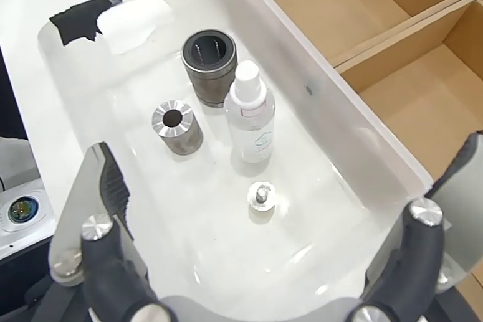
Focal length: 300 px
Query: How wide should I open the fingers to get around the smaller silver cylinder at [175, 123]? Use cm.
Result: ~3.5 cm
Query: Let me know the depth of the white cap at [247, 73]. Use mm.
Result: ~185 mm
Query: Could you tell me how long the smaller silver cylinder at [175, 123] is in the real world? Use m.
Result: ~0.056 m
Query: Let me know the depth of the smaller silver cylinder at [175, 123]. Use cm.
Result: ~27.7 cm
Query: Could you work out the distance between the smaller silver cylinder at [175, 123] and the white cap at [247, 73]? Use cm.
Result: ~12.4 cm
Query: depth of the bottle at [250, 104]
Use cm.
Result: ~20.4 cm
